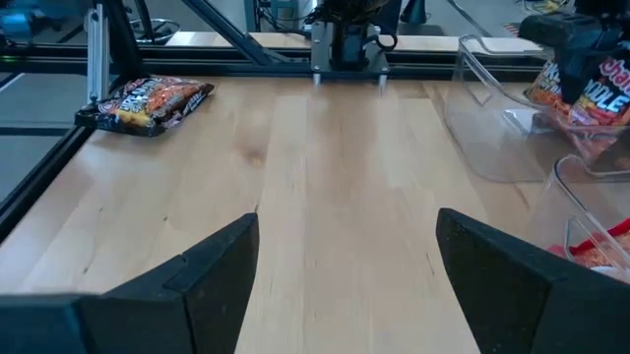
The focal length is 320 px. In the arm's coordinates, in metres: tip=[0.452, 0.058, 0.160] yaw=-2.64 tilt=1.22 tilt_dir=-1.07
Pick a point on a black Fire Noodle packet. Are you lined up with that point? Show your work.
Black Fire Noodle packet: at (150, 104)
Spot straight below the gripper: below the picture
Offset right in the picture ≈ -0.213 m
Offset up in the picture ≈ 0.286 m
Picture right, in the arm's axes = (cos(yaw), sin(yaw)) = (cos(-2.64), sin(-2.64)) = (-0.877, -0.481)
Picture up, in the arm's axes = (-sin(yaw), cos(yaw)) = (0.481, -0.877)
Move = offset right * picture right + offset up * picture up = -0.213 * (-0.877, -0.481) + 0.286 * (0.481, -0.877) = (0.324, -0.148) m
Target = tip + move = (0.452, 0.058) + (0.324, -0.148) = (0.776, -0.090) m
Length of the move = sqrt(0.324^2 + (-0.148)^2) = 0.356 m
Lined up (within 0.02 m)? 0.356 >= 0.02, so no
